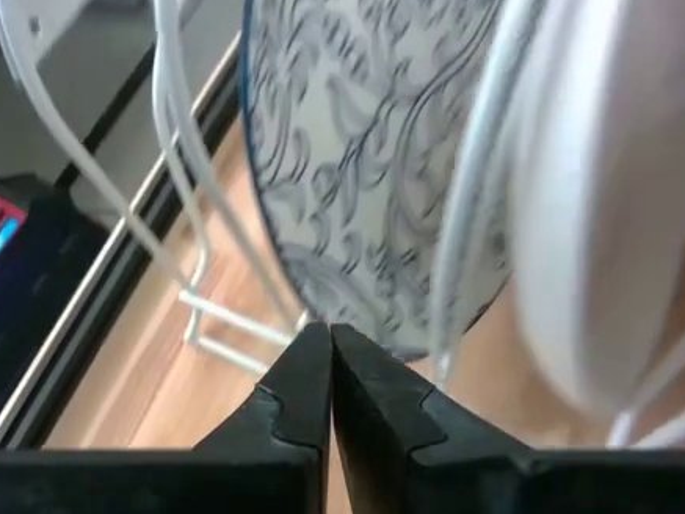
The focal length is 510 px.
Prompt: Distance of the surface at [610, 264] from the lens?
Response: Roughly 14.7 cm

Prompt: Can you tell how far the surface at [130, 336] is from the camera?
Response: Roughly 30.3 cm

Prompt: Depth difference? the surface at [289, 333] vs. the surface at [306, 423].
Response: Roughly 21.9 cm

